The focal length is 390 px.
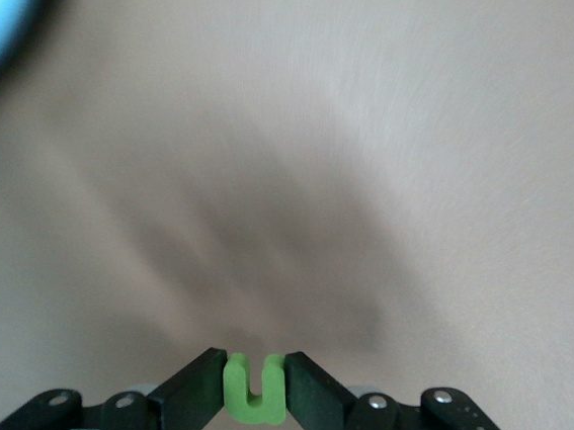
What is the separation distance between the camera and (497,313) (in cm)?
18.3

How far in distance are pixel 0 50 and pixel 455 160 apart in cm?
19.7

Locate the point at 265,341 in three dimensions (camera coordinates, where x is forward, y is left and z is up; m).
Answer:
(0.195, 0.011, -0.063)

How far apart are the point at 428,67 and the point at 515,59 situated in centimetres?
3.5

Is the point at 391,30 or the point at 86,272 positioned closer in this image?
the point at 391,30

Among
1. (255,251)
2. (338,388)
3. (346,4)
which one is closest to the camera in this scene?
(338,388)

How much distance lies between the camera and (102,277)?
0.196 meters

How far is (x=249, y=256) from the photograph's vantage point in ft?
0.616

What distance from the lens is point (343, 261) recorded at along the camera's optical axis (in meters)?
0.185

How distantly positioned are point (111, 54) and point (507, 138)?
0.179 metres

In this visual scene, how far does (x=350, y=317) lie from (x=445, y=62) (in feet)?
0.399

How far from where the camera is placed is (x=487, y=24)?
16.2 cm

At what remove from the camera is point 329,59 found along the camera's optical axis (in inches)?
6.65

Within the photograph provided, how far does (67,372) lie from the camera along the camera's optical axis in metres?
0.208

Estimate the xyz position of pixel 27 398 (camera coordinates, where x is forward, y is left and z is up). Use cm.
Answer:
(21.3, 14.3, -10.1)

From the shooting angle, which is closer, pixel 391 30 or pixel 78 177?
pixel 391 30

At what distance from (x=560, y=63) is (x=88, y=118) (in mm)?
207

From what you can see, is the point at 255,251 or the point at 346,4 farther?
the point at 255,251

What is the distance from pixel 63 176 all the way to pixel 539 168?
21.9cm

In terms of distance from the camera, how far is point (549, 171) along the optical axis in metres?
0.170

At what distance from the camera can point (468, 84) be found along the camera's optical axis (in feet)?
0.546

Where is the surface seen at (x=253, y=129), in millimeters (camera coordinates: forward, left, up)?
(177, 15, 39)

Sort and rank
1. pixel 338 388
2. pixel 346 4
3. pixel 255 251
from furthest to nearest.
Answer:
pixel 255 251 > pixel 346 4 > pixel 338 388
